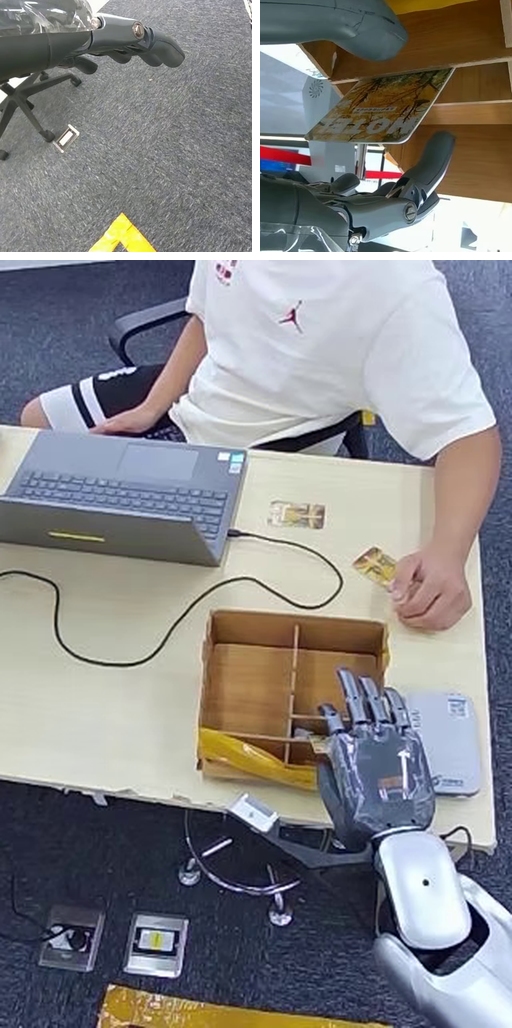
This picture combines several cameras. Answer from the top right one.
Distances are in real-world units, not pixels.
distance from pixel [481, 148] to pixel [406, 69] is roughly 13.0 cm
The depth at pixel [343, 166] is 121.0 cm.
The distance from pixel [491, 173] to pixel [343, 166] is 103.1 cm.
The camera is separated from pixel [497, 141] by 23.5 cm.
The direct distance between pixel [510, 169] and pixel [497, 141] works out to 2.6 cm.
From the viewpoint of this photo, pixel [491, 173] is 22.6 cm away.
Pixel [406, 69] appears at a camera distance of 14.1 cm.
